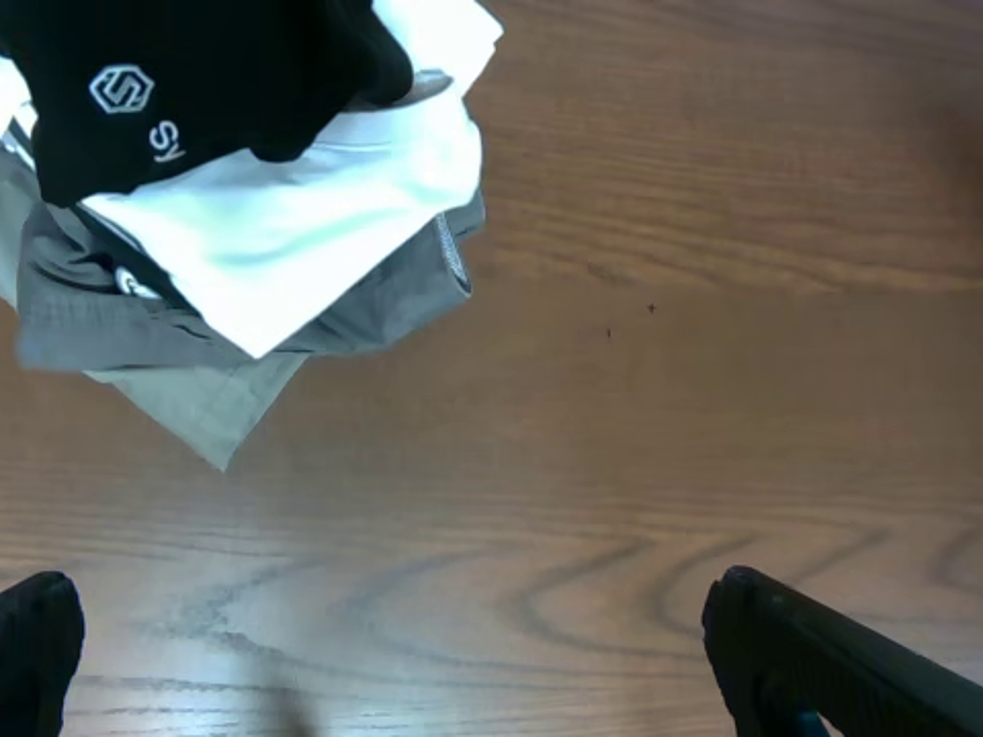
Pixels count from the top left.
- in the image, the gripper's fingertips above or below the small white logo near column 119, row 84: below
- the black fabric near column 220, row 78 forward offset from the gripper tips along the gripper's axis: 215 mm
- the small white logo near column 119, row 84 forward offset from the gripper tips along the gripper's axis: 200 mm
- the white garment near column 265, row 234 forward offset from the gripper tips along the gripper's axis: 243 mm
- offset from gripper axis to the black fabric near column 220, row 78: left 70 mm, up 60 mm
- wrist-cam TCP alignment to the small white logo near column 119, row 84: left 104 mm, up 59 mm
